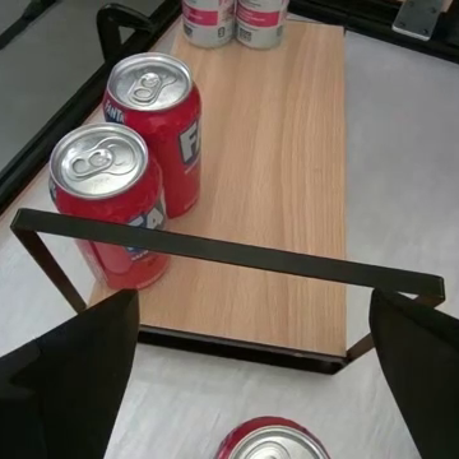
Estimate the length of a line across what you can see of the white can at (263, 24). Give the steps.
True size ~ 5.0 cm
Edges: (237, 24), (283, 24)
Size in the image = 283 - 237 = 46 px
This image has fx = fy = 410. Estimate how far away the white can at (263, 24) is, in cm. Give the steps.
Depth = focal length * true size / size in the image = 410 * 5.0 / 46 = 44.6 cm
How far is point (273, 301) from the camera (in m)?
0.317
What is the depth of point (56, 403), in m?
0.064
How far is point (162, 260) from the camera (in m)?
0.303
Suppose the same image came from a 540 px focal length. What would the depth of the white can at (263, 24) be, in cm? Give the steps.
Depth = focal length * true size / size in the image = 540 * 5.0 / 46 = 58.7 cm
